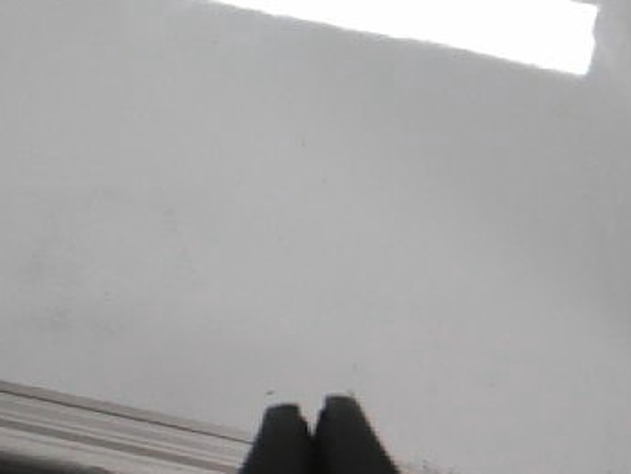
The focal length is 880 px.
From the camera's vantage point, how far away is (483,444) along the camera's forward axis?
24.6 cm

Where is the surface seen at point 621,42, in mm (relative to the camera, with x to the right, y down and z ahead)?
(97, -62, 282)

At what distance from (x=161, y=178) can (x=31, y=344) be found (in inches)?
2.29

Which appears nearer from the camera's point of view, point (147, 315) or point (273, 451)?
point (273, 451)

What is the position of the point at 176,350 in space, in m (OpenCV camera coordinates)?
(-0.038, 0.031, 0.244)

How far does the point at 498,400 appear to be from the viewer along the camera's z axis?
0.250 m

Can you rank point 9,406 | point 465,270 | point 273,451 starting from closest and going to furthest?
point 273,451, point 9,406, point 465,270

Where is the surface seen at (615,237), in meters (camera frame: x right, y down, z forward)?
(0.090, 0.000, 0.265)

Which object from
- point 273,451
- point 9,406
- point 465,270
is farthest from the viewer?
point 465,270

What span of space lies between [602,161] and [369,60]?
7.8 centimetres

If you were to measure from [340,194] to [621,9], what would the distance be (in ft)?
0.366

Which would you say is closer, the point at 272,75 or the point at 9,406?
the point at 9,406

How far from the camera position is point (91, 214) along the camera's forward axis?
9.86 inches

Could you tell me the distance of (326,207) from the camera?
0.848ft

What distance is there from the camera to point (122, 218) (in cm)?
25.1

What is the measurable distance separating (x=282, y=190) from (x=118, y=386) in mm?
72

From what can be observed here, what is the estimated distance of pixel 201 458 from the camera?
9.29 inches

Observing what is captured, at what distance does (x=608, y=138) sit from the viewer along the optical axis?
0.273 metres

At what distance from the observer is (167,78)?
0.262 m

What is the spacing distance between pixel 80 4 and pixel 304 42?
0.222 feet

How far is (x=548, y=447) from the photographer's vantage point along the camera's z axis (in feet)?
0.813

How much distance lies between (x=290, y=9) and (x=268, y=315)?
0.311 feet

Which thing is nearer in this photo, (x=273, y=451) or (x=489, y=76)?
(x=273, y=451)
